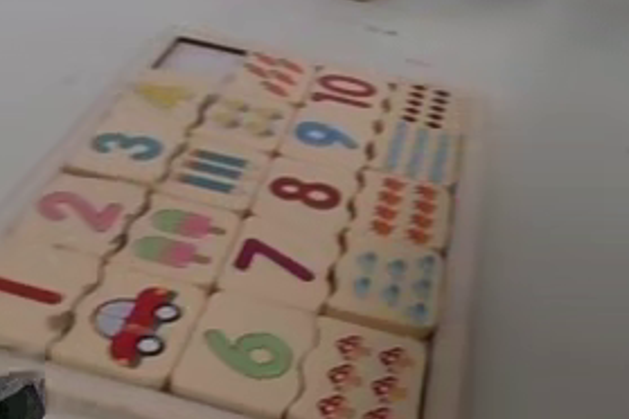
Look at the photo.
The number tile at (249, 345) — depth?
20.8 cm

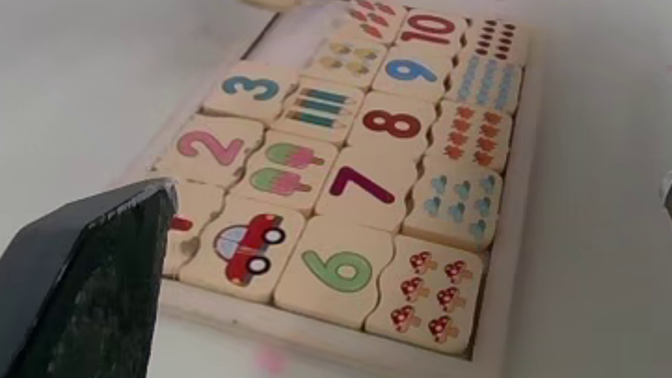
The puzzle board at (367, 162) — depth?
25.0 cm

